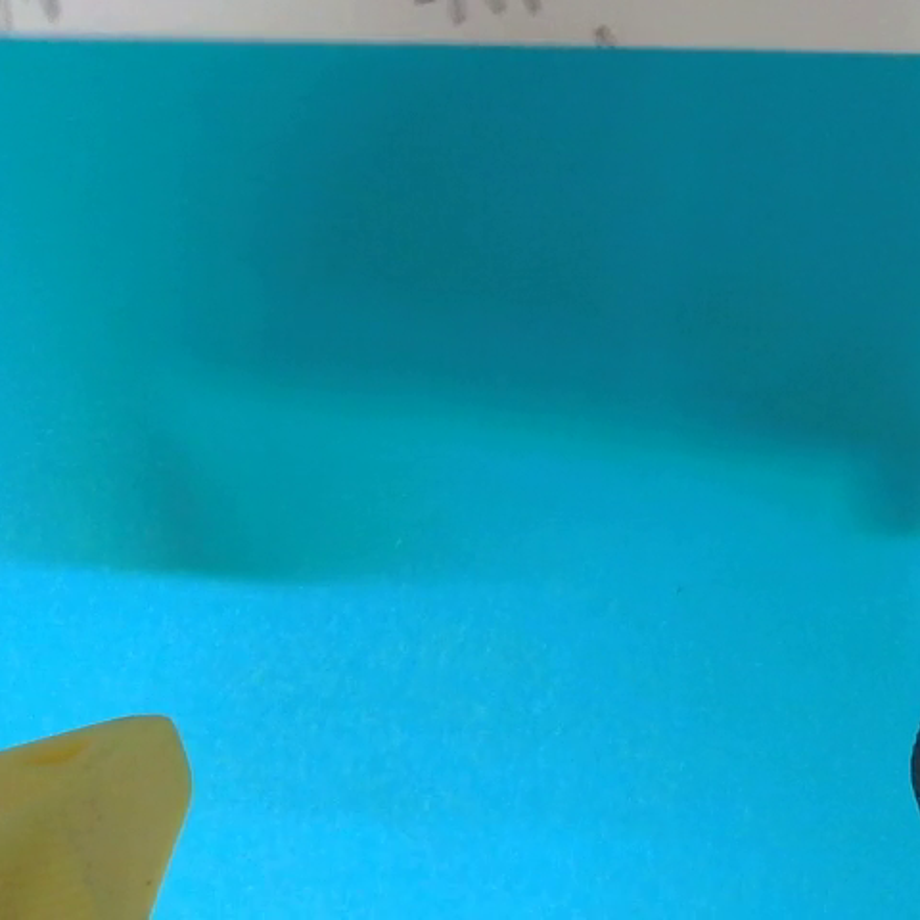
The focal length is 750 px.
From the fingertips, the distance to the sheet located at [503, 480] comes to 39 mm.
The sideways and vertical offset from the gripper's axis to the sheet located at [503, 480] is 7 mm left and 21 mm up.
